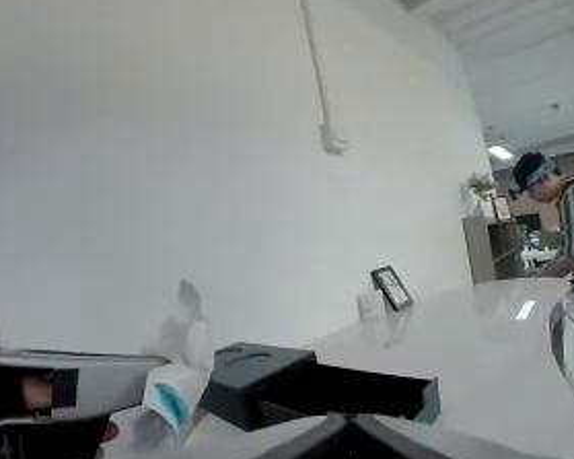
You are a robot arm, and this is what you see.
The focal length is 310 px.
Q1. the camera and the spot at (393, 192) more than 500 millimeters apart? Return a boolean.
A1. true

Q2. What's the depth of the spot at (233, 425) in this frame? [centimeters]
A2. 40.8 centimeters

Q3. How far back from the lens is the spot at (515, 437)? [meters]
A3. 0.221 meters

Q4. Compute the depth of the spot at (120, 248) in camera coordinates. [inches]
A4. 21.8 inches

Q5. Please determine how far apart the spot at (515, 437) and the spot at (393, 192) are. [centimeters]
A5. 100.0 centimeters

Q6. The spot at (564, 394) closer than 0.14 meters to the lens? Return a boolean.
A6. false

